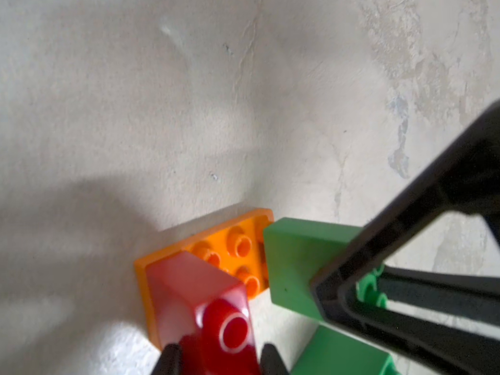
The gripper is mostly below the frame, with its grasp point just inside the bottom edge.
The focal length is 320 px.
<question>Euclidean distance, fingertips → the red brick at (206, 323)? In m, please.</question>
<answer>0.021 meters</answer>
